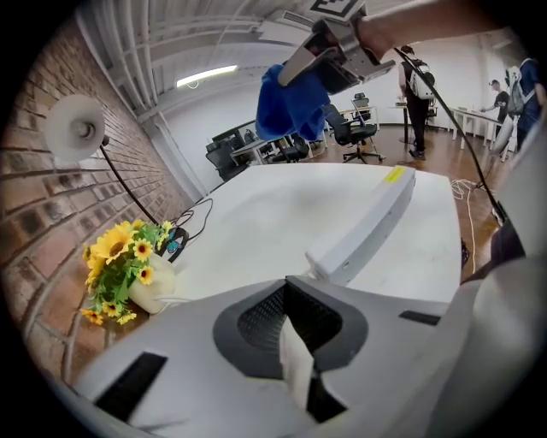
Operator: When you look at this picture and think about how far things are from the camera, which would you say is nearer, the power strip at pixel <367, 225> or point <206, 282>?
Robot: The power strip at pixel <367, 225>.
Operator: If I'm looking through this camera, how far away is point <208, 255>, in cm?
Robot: Approximately 23.6 cm.
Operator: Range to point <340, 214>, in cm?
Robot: Approximately 19.9 cm.
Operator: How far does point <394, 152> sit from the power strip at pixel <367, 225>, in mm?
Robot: Approximately 2638 mm.
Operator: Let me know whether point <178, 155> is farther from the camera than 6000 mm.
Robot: Nope.
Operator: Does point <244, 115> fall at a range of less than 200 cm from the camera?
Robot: Nope.
